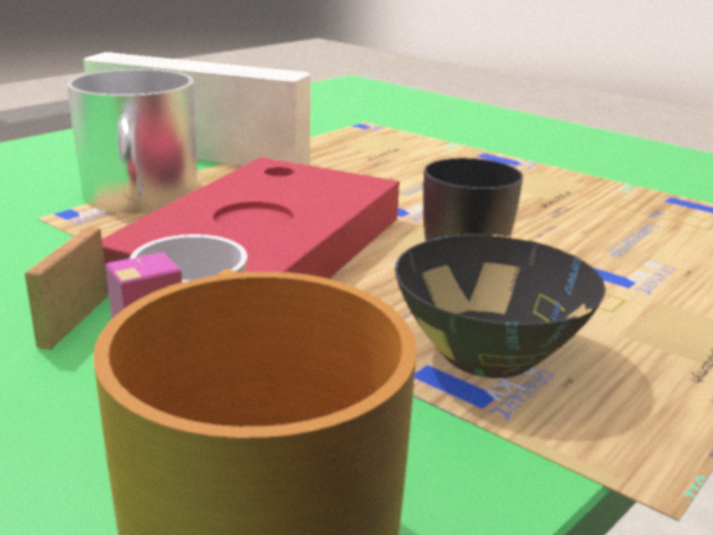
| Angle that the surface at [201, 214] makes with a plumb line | 90° |
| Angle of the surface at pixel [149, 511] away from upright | 1° |
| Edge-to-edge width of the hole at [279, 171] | 2 cm |
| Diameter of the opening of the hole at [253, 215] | 5 cm |
